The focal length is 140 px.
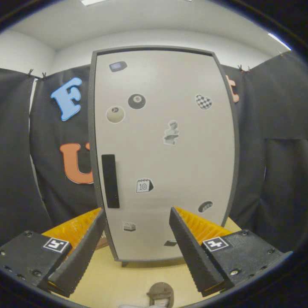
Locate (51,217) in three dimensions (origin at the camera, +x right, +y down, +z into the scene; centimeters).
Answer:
(-84.2, 61.5, 82.2)

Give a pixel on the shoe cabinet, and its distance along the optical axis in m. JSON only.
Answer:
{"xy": [161, 150], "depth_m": 0.324}

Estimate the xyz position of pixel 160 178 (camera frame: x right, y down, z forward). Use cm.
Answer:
(1.6, 6.6, 33.1)

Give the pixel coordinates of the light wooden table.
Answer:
(121, 278)

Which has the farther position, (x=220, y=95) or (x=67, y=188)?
(x=67, y=188)

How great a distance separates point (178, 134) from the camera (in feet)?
1.06

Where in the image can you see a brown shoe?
[160, 293]

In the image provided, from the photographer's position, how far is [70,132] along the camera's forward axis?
33.04 inches

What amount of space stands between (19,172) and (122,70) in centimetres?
98.6

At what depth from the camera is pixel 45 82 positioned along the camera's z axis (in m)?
0.79

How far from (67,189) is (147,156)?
811mm

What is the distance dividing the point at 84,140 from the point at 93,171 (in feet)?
2.05

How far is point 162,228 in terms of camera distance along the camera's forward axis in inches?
14.07

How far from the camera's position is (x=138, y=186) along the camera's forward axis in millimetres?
329

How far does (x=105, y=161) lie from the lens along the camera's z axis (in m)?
0.31

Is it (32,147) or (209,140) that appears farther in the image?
(32,147)

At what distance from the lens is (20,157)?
653mm

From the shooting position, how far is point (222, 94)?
0.32 metres

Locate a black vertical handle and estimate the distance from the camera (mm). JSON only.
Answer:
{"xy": [110, 181], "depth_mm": 316}

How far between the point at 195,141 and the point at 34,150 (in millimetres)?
1091
